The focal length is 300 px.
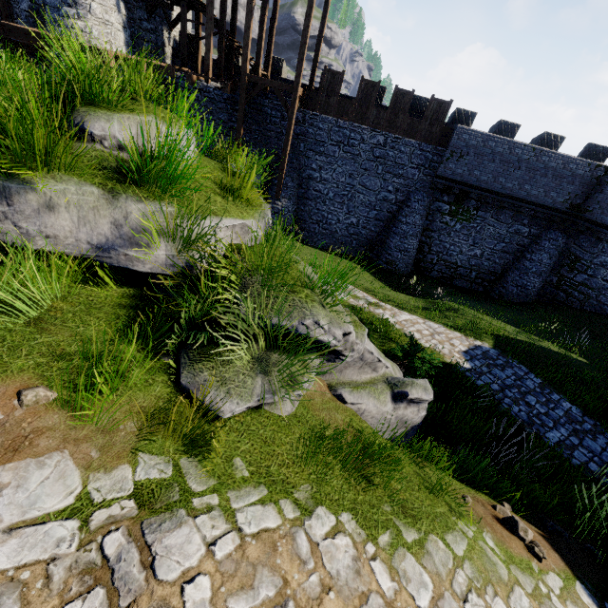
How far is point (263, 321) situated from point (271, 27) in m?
22.7

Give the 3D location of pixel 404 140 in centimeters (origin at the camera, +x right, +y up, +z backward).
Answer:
(581, 950, -1762)

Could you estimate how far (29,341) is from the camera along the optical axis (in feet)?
8.66

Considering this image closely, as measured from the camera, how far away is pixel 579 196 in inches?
664

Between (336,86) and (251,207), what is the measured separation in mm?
15989

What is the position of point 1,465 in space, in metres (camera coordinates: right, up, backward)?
(-1.97, -1.05, -1.98)

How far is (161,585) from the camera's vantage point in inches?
67.7

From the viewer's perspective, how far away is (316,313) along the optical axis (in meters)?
3.27

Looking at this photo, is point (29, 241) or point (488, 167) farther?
point (488, 167)

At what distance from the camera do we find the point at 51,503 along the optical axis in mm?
1952

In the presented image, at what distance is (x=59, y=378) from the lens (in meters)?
2.55

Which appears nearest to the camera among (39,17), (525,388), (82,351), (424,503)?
(82,351)

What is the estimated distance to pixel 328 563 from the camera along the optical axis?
90.1 inches

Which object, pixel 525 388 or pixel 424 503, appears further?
pixel 525 388

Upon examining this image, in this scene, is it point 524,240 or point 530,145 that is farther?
point 524,240

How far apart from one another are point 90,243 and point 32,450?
79.1 inches

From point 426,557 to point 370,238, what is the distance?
19.8 m

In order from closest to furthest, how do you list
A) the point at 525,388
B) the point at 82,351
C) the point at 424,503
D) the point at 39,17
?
the point at 82,351, the point at 424,503, the point at 525,388, the point at 39,17

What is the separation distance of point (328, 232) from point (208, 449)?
19902 millimetres

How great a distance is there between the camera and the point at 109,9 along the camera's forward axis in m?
14.9

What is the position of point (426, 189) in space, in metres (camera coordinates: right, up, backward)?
(7.53, 7.06, -18.75)

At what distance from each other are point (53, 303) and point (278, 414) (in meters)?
2.61

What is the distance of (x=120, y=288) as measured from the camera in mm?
3541
